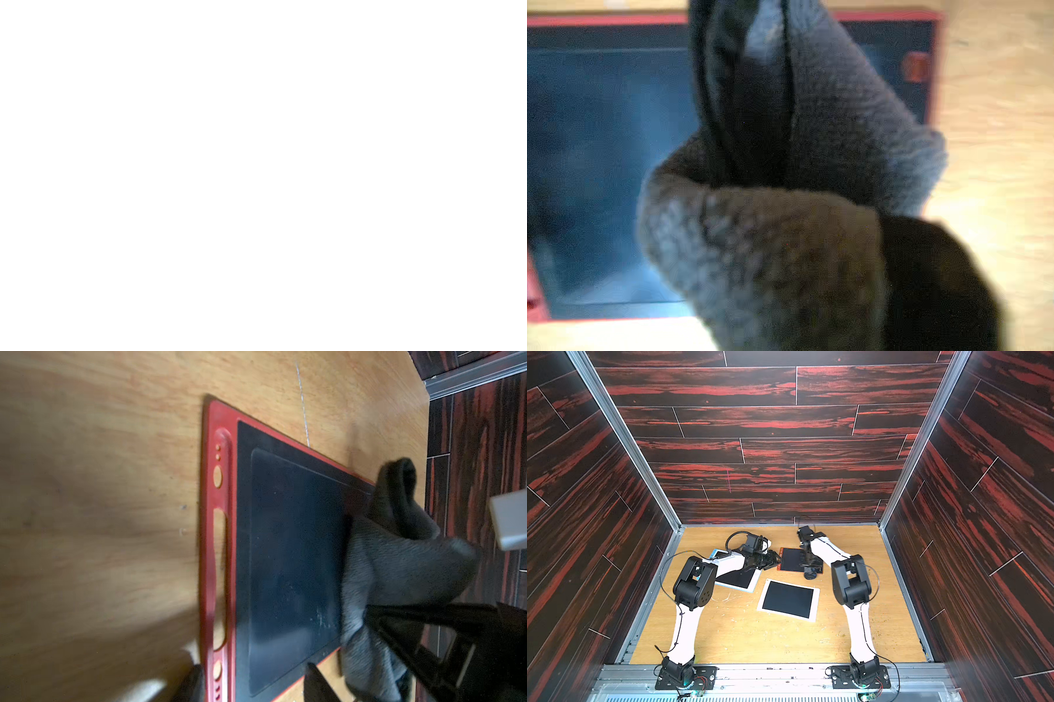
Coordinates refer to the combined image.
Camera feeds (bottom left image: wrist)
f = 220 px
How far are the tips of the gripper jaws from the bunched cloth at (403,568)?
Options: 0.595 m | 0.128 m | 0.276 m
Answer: 0.128 m
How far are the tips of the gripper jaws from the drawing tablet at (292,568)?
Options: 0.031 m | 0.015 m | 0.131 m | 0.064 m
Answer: 0.064 m
